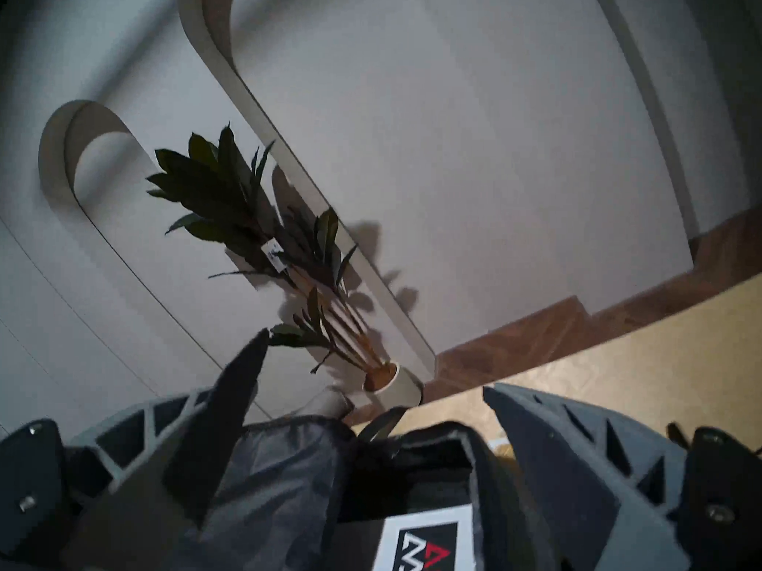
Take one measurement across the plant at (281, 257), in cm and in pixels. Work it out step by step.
Actual size ≈ 126.3 cm
Opposite edges: (188, 153), (384, 373)
Apparent size = √((384 - 188)² + (373 - 153)²) = 295 px
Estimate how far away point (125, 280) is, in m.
1.975
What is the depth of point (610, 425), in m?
0.073
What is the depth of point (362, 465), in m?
0.433
